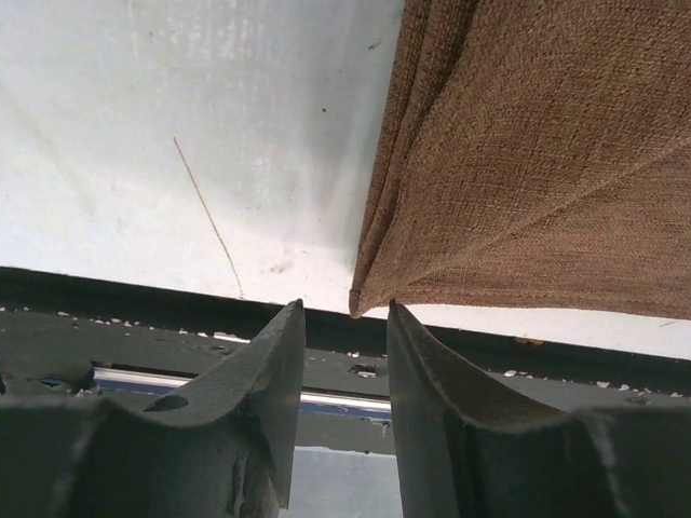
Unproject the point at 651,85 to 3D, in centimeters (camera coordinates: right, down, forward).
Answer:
(7.2, -4.1, 10.8)

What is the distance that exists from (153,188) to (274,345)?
72mm

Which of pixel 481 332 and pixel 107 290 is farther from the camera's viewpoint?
pixel 481 332

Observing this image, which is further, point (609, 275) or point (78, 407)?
point (609, 275)

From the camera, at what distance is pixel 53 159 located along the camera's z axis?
13.7 centimetres

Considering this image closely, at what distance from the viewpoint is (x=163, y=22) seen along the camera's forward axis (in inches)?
4.23

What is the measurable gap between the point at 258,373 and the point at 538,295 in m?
0.124

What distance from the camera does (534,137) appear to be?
120mm

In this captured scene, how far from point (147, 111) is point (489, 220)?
101mm

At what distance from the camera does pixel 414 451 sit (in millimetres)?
90

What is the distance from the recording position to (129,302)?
0.648 feet

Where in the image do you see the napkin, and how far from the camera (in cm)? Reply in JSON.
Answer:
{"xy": [591, 162], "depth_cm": 12.3}

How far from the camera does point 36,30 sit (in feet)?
0.357

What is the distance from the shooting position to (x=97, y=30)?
109 mm

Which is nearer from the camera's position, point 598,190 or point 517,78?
point 517,78

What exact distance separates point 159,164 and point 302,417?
0.578 feet

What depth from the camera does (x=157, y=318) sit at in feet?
0.660

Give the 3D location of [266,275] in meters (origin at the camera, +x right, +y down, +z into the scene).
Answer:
(-0.030, 0.006, 0.177)
